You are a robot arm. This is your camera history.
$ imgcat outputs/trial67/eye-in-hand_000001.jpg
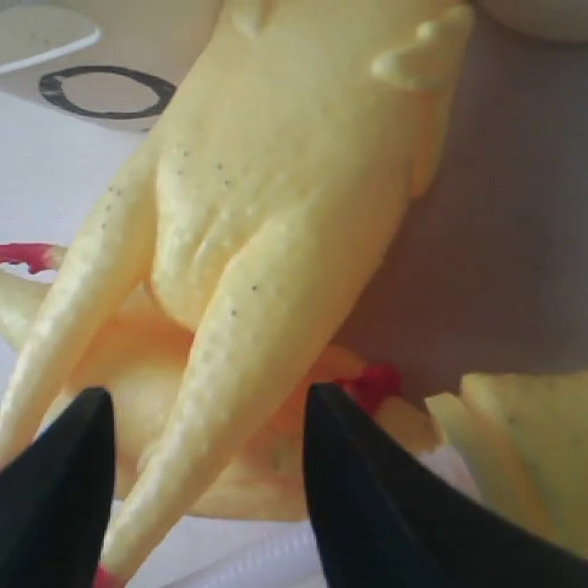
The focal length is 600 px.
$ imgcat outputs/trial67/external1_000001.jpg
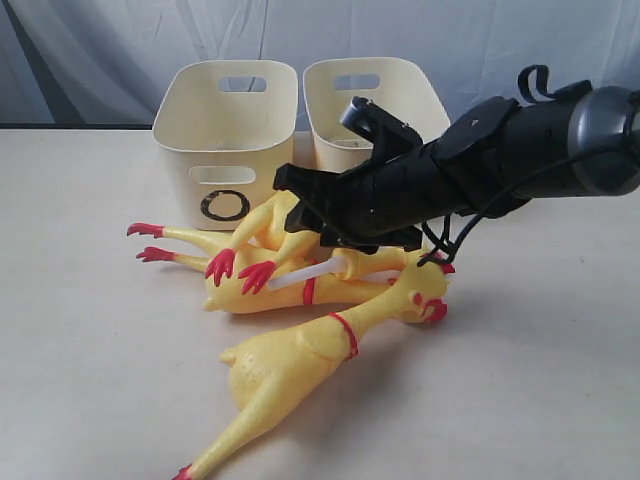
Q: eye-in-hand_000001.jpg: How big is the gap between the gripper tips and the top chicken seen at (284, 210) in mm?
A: 61
